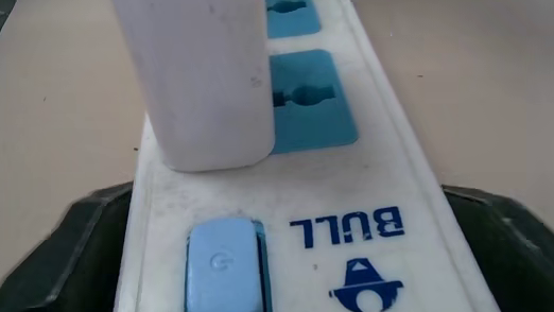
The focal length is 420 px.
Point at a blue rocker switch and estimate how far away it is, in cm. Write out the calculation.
Position in the image: (224, 278)
Edges: (187, 276), (261, 276)
Span in the image = 261 - 187 = 74 px
Physical span ≈ 1.1 cm
Depth = focal length × physical span / span in the image = 420 × 1.1 / 74 = 6.2 cm
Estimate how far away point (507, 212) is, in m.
0.07
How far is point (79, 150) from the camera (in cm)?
14.1
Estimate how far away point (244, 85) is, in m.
0.07
